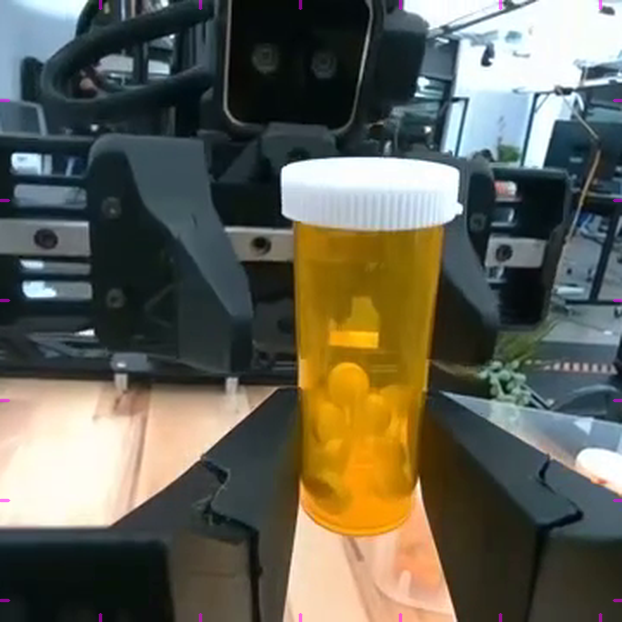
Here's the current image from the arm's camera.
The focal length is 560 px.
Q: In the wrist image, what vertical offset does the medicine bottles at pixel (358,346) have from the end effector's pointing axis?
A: Up: 0.02 m.
